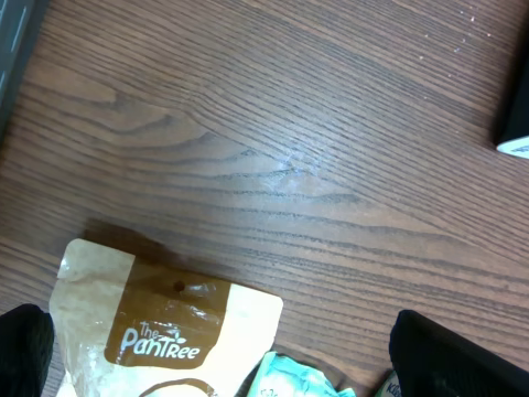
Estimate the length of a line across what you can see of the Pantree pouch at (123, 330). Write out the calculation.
Real size ≈ 14.3 cm
Edge pixels: (50, 309), (253, 367)
Size in pixels = √((253 - 50)² + (367 - 309)²) = 211 px
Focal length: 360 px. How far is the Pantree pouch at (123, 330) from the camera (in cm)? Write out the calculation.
Distance = focal length · real size / size in pixels = 360 · 14.3 / 211 = 24.4 cm
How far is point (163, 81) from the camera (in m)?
0.244
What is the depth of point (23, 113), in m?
0.240
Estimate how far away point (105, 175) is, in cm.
24.8
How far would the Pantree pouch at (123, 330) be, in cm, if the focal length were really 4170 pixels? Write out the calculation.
Distance = focal length · real size / size in pixels = 4170 · 14.3 / 211 = 282.6 cm
